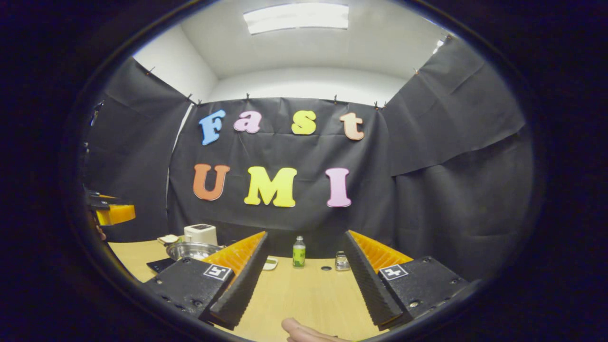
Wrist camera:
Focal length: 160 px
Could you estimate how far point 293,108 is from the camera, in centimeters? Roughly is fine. About 117cm.
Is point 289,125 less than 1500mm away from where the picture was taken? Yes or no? Yes.
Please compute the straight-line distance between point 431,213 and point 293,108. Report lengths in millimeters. About 1302mm.
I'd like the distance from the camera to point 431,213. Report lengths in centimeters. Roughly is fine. About 58cm.
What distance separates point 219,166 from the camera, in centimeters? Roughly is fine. About 105cm.
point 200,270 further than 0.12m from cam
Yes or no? No.
